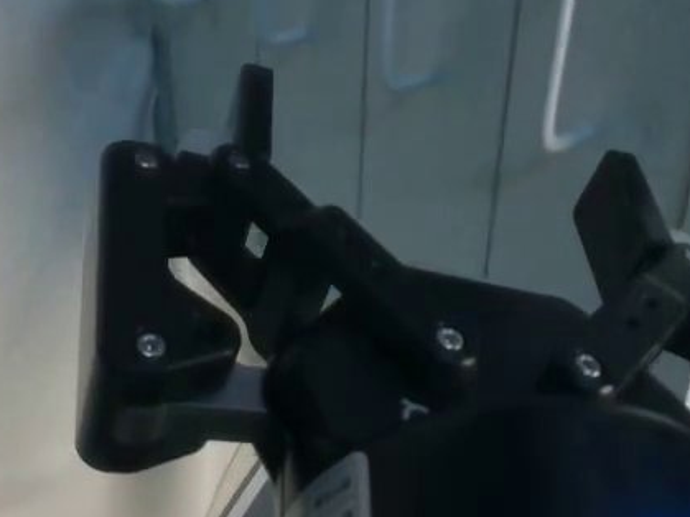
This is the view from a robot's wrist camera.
The point at x=643, y=78 or the point at x=38, y=279, farther from camera?
A) the point at x=38, y=279
B) the point at x=643, y=78
A) the point at x=38, y=279
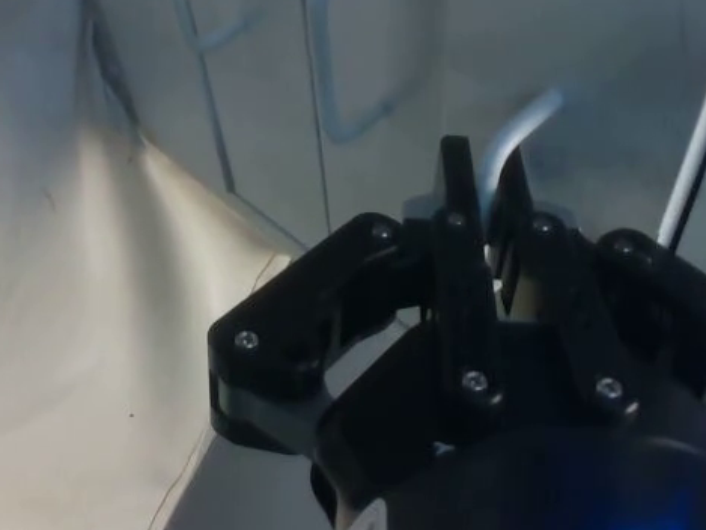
The point at x=434, y=3 or the point at x=185, y=62, farther from camera?
A) the point at x=185, y=62
B) the point at x=434, y=3
A) the point at x=185, y=62
